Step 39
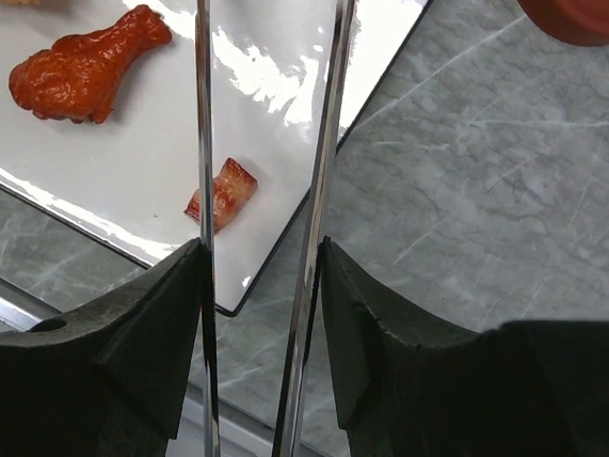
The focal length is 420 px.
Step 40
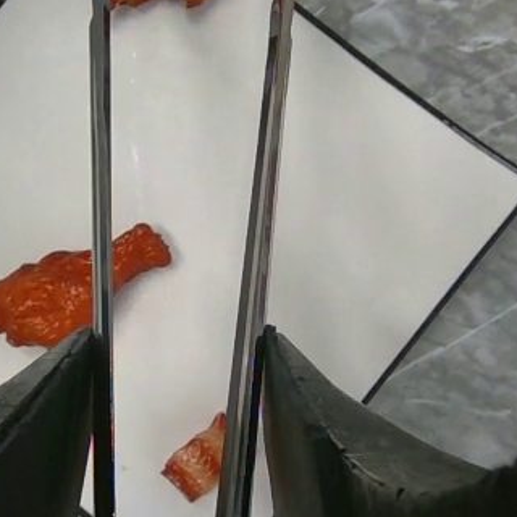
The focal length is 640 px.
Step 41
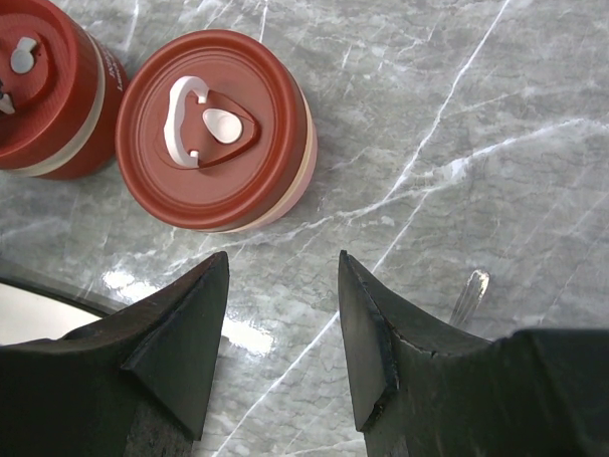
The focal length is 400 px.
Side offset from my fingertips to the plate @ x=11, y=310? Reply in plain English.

My estimate is 213 millimeters to the left.

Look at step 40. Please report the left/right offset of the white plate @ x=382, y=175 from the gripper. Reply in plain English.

It's 78 millimeters to the right.

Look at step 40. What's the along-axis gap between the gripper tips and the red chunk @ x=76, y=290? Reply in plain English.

It's 64 millimeters.

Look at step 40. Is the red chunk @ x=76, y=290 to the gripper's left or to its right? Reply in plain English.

left

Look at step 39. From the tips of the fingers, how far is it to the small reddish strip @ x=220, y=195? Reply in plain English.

Around 51 millimeters to the small reddish strip @ x=220, y=195.

